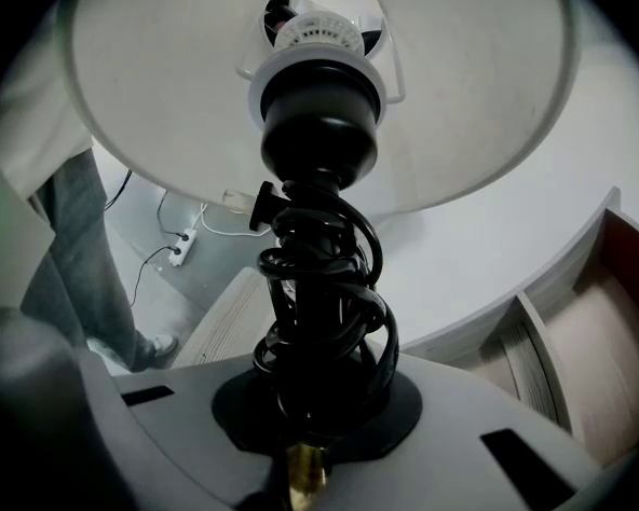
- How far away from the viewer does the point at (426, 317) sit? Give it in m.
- 0.384 m
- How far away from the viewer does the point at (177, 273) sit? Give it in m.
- 0.572 m
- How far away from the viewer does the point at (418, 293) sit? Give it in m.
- 0.463 m
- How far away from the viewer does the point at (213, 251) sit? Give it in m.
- 0.722 m
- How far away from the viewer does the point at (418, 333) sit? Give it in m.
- 0.375 m
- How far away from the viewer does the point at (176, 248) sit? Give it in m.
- 0.589 m
